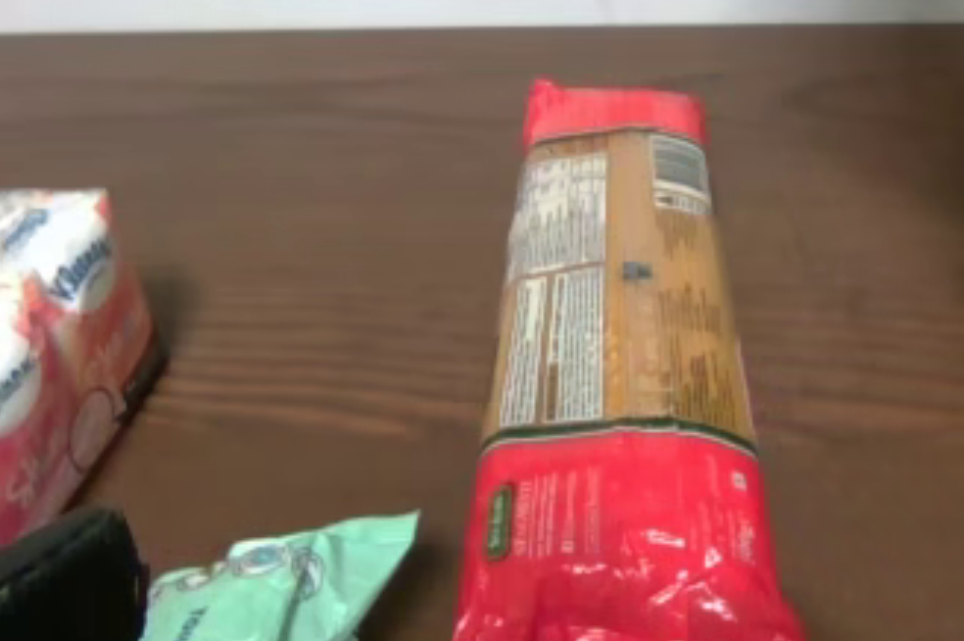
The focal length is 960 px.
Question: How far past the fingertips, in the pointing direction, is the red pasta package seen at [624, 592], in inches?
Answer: 4.2 in

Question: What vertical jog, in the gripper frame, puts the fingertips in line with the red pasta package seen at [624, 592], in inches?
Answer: 4.7 in down

